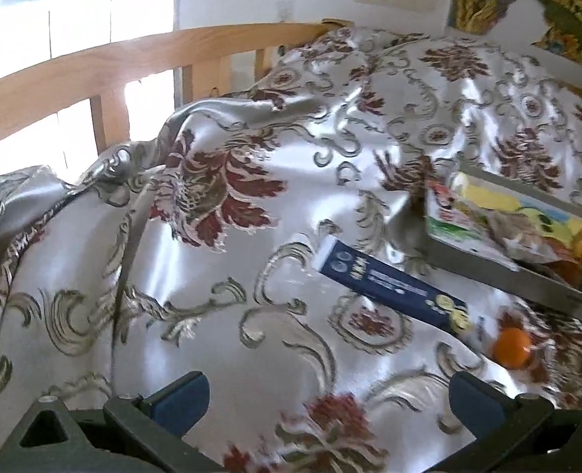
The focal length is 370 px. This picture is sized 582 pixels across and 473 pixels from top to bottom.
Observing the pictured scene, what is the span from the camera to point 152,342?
0.209 m

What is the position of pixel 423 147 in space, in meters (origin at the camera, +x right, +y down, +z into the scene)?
(0.217, -0.155, 0.587)

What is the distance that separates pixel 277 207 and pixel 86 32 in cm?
186.0

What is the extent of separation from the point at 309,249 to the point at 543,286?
0.232 meters

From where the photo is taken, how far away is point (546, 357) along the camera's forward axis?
267mm

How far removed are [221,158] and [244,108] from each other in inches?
6.69

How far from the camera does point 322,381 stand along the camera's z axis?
210mm

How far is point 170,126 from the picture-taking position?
1.398 feet

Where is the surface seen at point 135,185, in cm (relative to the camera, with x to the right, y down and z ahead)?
(-15.3, -5.3, 34.2)

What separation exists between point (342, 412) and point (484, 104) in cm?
69.6

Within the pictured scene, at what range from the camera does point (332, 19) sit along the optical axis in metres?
1.058

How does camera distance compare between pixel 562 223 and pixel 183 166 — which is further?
pixel 562 223

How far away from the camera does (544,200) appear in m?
0.480

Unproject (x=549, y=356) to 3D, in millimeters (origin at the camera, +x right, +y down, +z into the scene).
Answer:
(238, 105, 269)

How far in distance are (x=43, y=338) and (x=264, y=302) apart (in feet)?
0.516

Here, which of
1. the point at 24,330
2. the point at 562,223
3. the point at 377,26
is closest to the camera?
the point at 24,330

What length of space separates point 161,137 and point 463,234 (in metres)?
0.351

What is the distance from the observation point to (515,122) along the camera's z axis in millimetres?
640

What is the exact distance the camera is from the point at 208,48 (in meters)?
0.522

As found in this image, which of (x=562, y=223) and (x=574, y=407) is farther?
(x=562, y=223)

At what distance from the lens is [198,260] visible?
0.921 feet

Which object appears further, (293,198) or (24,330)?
(293,198)

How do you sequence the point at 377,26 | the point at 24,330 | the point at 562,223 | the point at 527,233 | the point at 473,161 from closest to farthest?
the point at 24,330 < the point at 527,233 < the point at 562,223 < the point at 473,161 < the point at 377,26
